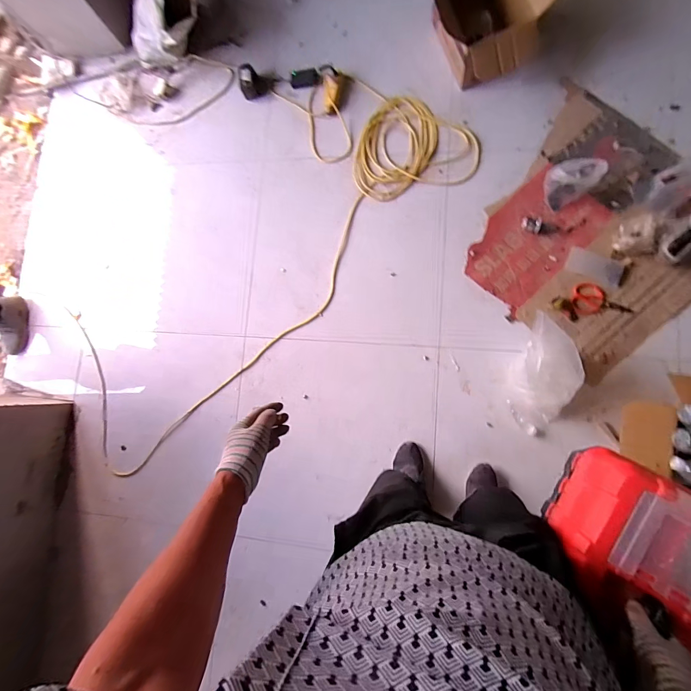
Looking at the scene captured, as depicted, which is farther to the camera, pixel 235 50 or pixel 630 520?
pixel 235 50

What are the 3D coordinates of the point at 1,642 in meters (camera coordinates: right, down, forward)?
(-1.166, 1.005, 1.166)

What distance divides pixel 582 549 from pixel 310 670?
1.813ft

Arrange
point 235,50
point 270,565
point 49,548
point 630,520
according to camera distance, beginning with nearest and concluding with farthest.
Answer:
point 630,520, point 270,565, point 49,548, point 235,50

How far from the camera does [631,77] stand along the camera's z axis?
4.237 ft

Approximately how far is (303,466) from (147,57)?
74.09 inches

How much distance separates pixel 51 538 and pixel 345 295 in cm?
149.1

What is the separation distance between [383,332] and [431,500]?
632 millimetres

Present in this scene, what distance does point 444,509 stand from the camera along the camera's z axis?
3.976 ft

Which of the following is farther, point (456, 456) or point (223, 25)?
point (223, 25)

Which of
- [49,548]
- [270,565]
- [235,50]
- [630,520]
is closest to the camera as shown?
[630,520]

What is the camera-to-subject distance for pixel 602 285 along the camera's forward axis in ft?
3.958

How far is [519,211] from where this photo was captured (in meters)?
1.268

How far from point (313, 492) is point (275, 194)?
3.929 feet

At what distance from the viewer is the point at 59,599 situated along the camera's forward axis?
1.280 m

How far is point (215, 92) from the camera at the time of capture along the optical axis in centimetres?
150.8

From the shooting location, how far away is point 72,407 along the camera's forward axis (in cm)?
142.5

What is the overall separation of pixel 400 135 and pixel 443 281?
616 millimetres

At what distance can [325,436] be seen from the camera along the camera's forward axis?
1304 millimetres

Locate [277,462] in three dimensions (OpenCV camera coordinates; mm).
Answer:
(-248, 423, 1249)

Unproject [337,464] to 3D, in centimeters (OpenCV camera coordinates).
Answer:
(-3.0, 44.5, 128.9)

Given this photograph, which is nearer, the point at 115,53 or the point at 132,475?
the point at 132,475

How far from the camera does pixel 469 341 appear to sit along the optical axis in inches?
50.31
